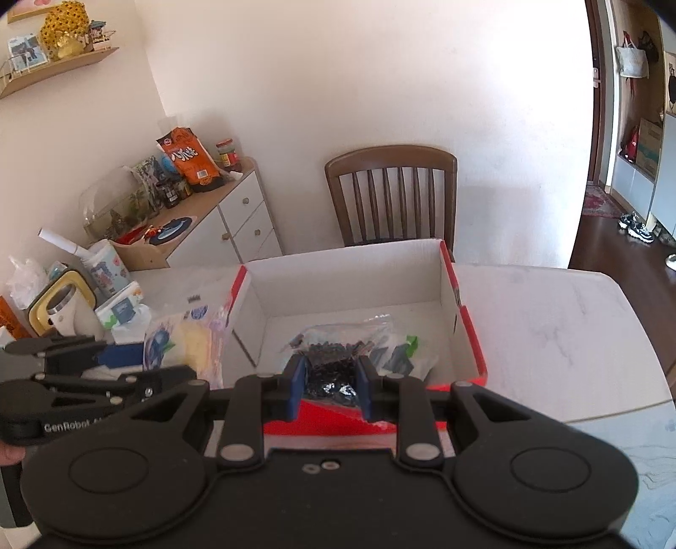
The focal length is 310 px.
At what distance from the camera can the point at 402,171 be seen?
40.19 inches

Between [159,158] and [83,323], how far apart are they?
0.790 m

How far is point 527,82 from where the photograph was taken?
2.281ft

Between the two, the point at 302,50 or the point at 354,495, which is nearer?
the point at 354,495

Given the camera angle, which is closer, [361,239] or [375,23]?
[375,23]

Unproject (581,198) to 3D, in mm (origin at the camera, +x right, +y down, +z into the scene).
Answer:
(961, -346, 886)

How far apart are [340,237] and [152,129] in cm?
90.6

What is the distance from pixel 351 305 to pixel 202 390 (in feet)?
1.286

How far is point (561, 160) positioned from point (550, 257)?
43.6cm

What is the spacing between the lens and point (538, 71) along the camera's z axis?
25.72 inches

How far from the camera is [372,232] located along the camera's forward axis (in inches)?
46.79

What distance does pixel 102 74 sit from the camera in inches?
26.61

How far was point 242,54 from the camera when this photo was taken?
2.753ft

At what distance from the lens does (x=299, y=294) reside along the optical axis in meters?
0.460

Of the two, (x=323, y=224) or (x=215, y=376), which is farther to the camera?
(x=323, y=224)

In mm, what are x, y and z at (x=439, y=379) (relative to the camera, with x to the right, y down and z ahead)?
(129, 110, 352)

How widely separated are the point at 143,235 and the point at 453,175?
3.214 feet

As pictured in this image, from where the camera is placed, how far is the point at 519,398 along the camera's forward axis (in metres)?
0.306

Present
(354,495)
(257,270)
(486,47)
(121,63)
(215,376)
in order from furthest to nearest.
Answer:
(121,63), (486,47), (257,270), (215,376), (354,495)

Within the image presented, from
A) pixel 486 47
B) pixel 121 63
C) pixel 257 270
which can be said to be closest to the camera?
pixel 257 270

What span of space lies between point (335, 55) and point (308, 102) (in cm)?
19.6

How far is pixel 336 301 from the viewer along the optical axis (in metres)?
0.465

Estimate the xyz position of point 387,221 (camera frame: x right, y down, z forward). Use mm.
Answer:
(209, -253, 1151)
